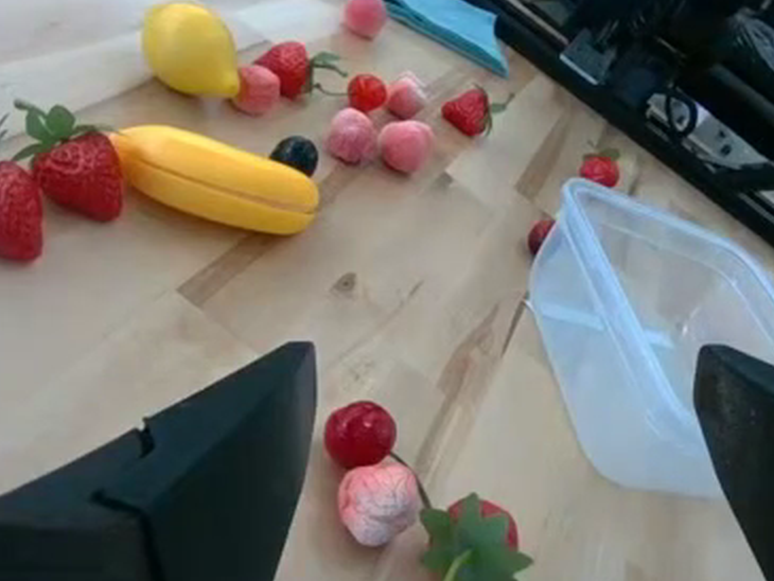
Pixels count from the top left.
How deep is the red cherry located at [359, 429] relative to the fingertips, in the gripper's pointing direction?
(A) 2 centimetres
(B) 7 centimetres
(C) 4 centimetres
(D) 15 centimetres
(D) 15 centimetres
what sideways move puts the gripper in line with the red cherry located at [359, 429]?
(A) left: 5 centimetres
(B) right: 5 centimetres
(A) left: 5 centimetres
to reach the banana located at [194, 172] do the jaws go right?
(A) Yes
(B) No
(B) No
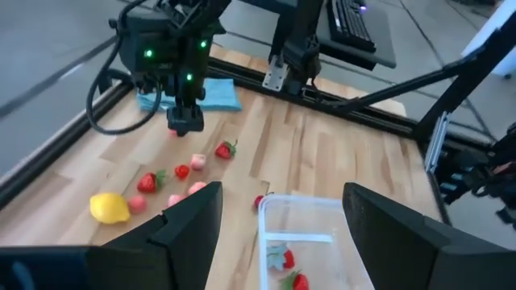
How deep is the red toy strawberry located at [226, 149] relative to the fingertips, in the gripper's pointing direction?
(A) 38 centimetres
(B) 55 centimetres
(A) 38 centimetres
what sideways move puts the gripper in line with the red toy strawberry located at [226, 149]?
(A) left: 8 centimetres
(B) right: 8 centimetres
(A) left: 8 centimetres
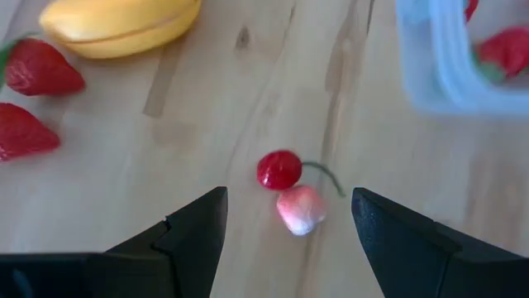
How deep is the red strawberry located at [39, 74] relative to the fingertips, in the gripper's pointing direction?
(A) 3 centimetres
(B) 5 centimetres
(B) 5 centimetres
what sideways move puts the gripper in line with the banana?
(A) left: 10 centimetres
(B) right: 10 centimetres
(A) left: 10 centimetres
